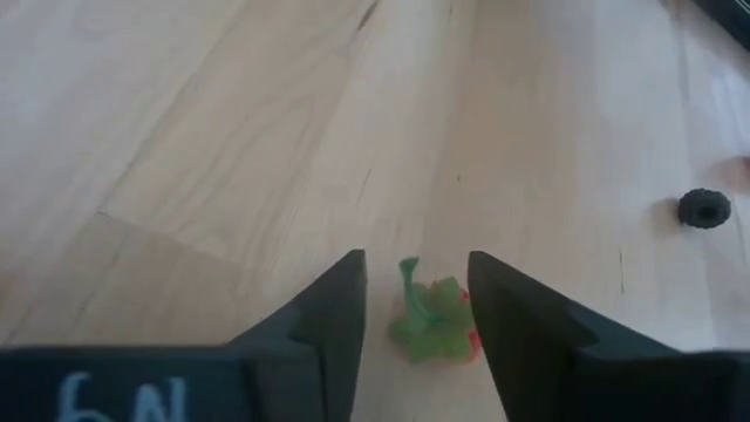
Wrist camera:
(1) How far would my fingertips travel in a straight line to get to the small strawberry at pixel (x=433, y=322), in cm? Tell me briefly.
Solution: Straight-line range from the fingertips to the small strawberry at pixel (x=433, y=322): 1.8 cm.
